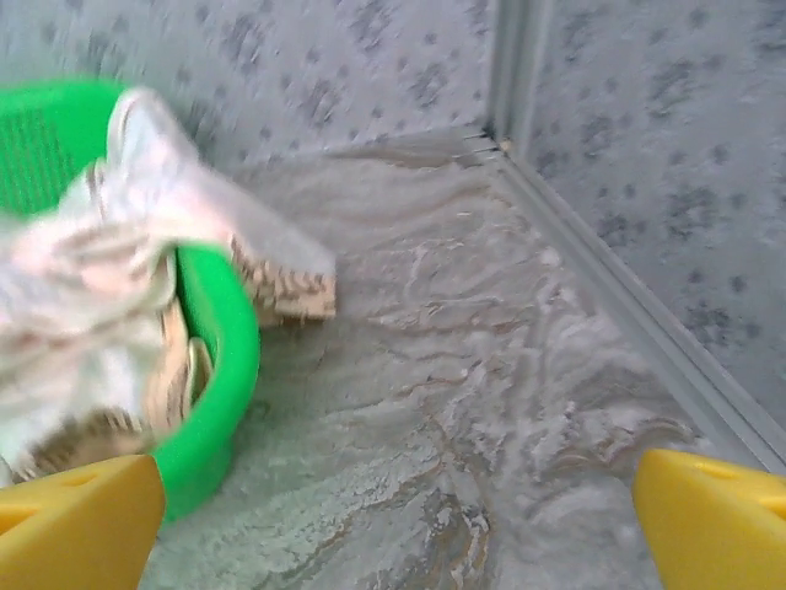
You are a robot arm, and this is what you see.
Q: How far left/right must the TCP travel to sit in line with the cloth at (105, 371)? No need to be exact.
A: 0.15 meters to the left or so.
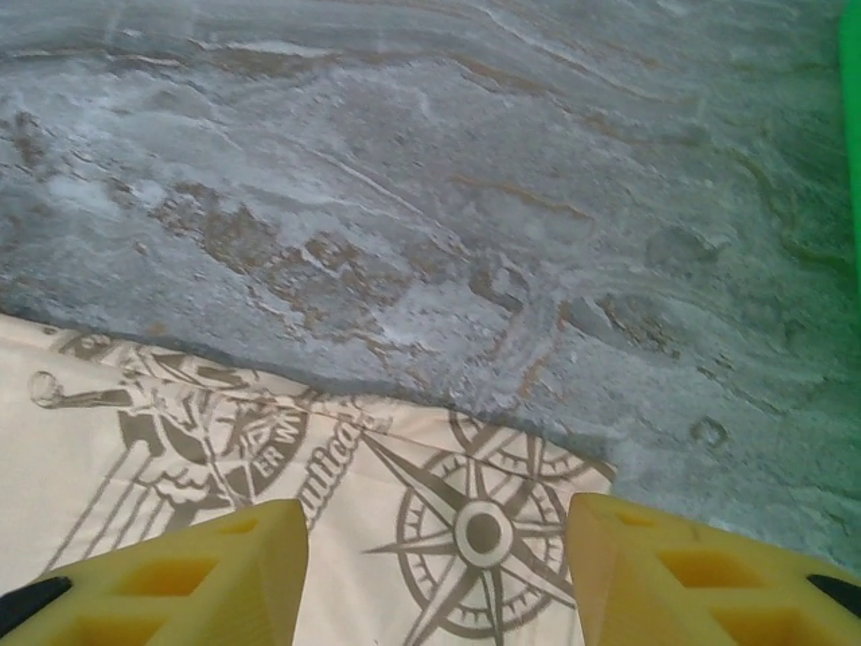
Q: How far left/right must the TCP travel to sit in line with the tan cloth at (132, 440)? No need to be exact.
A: 0.12 meters to the left or so.
